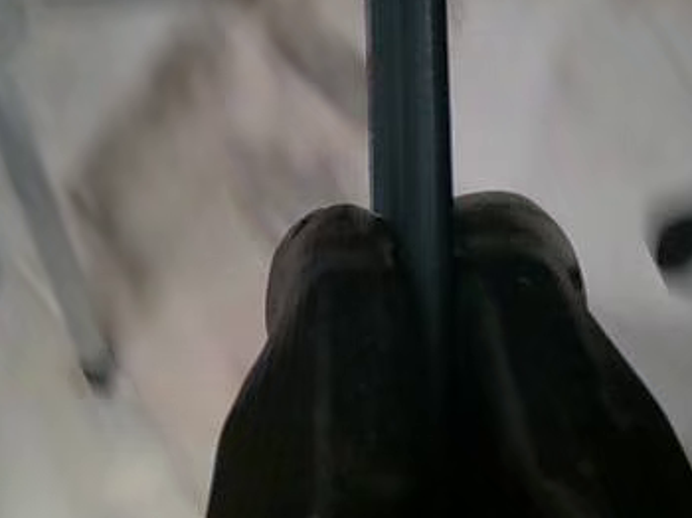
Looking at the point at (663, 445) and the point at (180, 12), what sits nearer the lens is the point at (663, 445).
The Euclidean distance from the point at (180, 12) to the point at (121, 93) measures 4.5 inches.
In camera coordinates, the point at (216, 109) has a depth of 33.7 inches.
